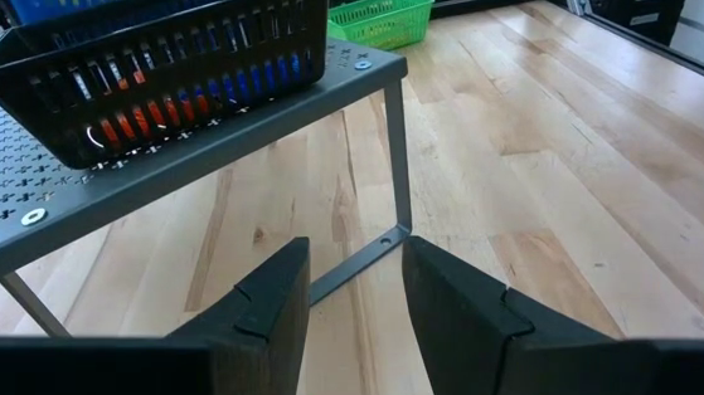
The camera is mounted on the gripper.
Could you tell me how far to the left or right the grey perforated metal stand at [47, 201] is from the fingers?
123 millimeters to the left, roughly.

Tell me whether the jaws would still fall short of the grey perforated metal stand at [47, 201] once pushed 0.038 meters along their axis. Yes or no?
Yes

